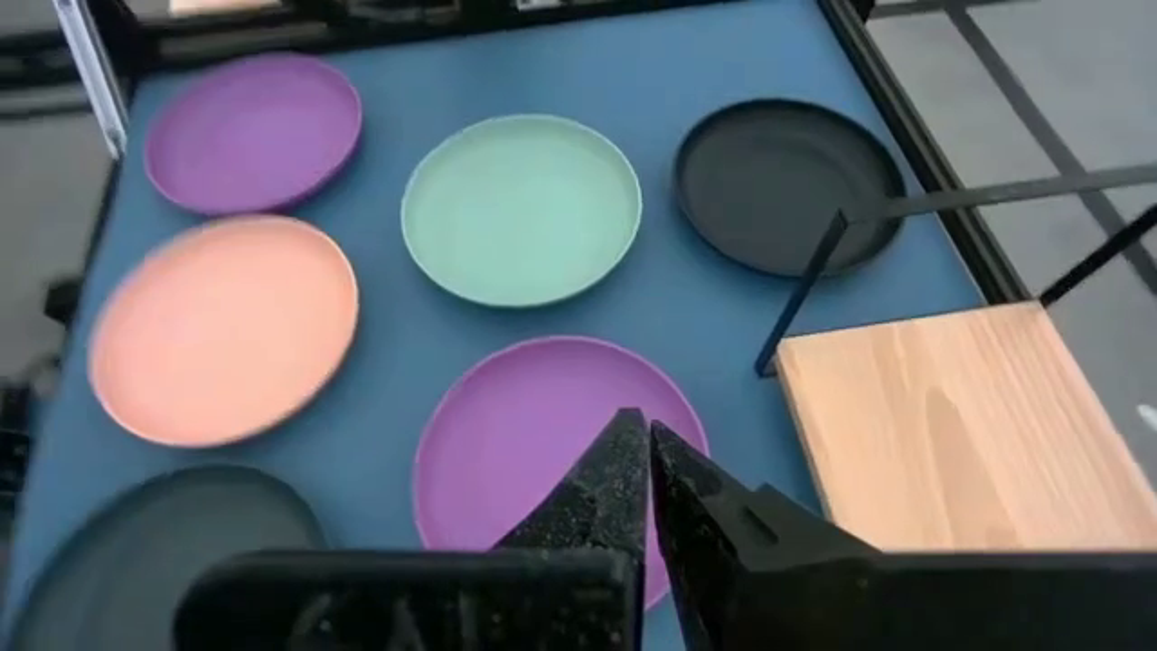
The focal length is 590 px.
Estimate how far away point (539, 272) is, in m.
0.472
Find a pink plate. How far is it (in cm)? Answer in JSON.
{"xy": [223, 335], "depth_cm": 45.0}
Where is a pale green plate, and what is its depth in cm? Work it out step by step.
Location: (525, 198)
Opposite edges: (402, 211), (640, 211)
Size in pixels = 640 - 402 = 238 px
True size ≈ 19.6 cm
Depth = focal length * true size / size in pixels = 590 * 19.6 / 238 = 48.6 cm
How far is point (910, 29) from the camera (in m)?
1.905
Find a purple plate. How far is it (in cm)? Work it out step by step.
Location: (528, 407)
Opposite edges: (414, 485), (663, 374)
Size in pixels = sqrt((663 - 414)^2 + (485 - 374)^2) = 273 px
True size ≈ 18.4 cm
Depth = focal length * true size / size in pixels = 590 * 18.4 / 273 = 39.8 cm
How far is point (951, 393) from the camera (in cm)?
38.1
